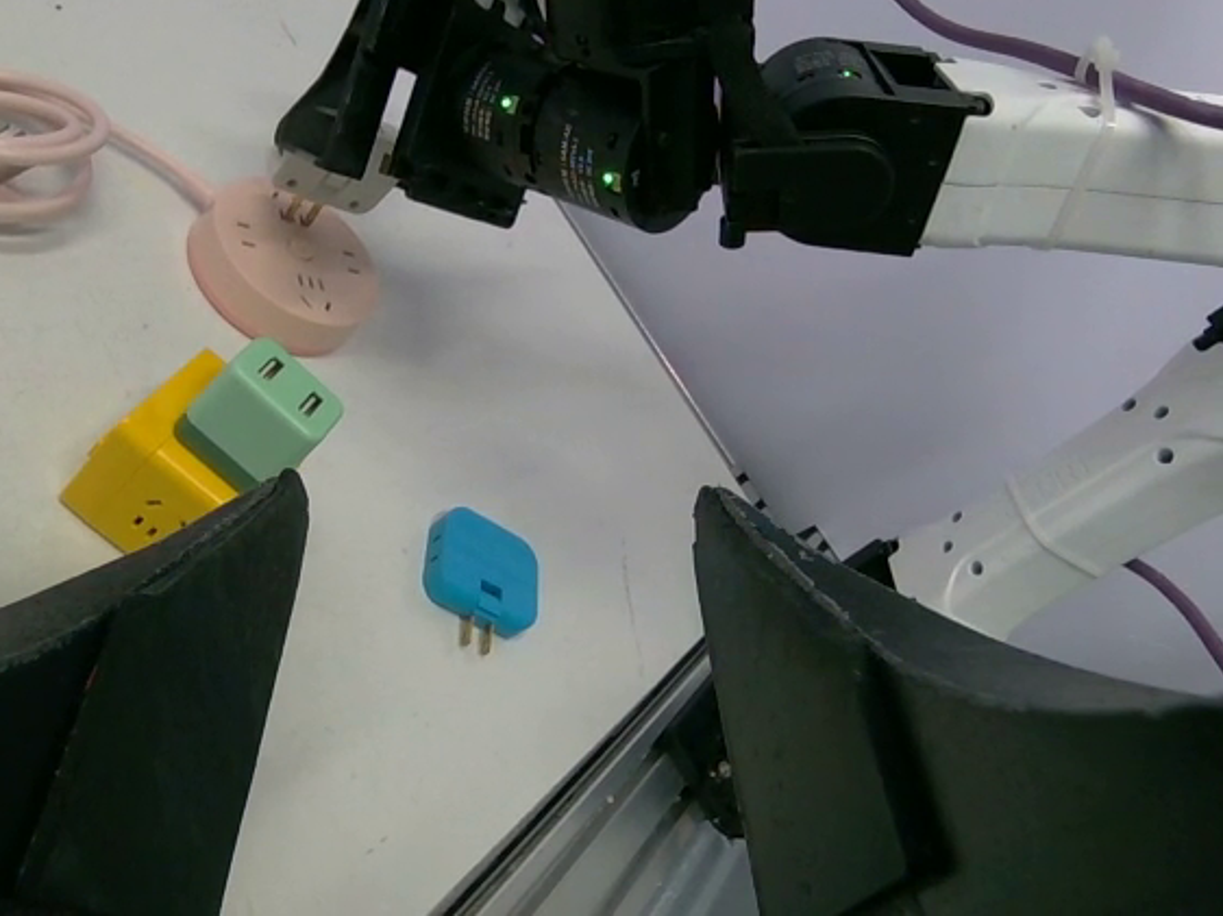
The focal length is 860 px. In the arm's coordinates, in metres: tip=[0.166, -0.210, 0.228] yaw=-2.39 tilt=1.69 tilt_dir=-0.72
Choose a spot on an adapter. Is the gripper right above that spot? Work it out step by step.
Adapter: pixel (479, 566)
Going straight down, the gripper lands at: (26, 847)
Gap right in the picture ≈ 0.148 m
Gap up in the picture ≈ 0.172 m
Picture right, in the arm's axes = (cos(yaw), sin(yaw)) = (cos(-2.39), sin(-2.39)) = (-0.731, -0.683)
Picture up, in the arm's axes = (-sin(yaw), cos(yaw)) = (0.683, -0.731)
Move = gap right · picture right + gap up · picture up = 0.148 · (-0.731, -0.683) + 0.172 · (0.683, -0.731) = (0.009, -0.227) m
Goal = tip + move = (0.166, -0.210) + (0.009, -0.227) = (0.175, -0.437) m
Length of the move = √(0.009² + (-0.227)²) = 0.227 m
Lined up (within 0.02 m)? 0.227 ≥ 0.02, so no
